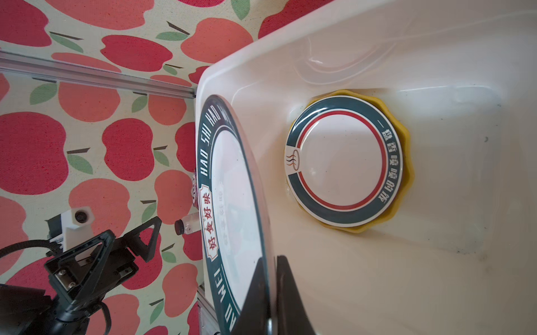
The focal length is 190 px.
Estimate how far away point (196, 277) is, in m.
0.765
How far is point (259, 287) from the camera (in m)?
0.074
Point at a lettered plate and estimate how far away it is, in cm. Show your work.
Pixel: (344, 155)
Edge pixels: (285, 172), (401, 150)
Size in pixels = √((401 − 285)² + (172 − 150)²) = 118 px
Actual size ≈ 17.2 cm
Distance from the camera = focal length × actual size / size in pixels = 190 × 17.2 / 118 = 27.7 cm
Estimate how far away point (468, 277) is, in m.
0.213
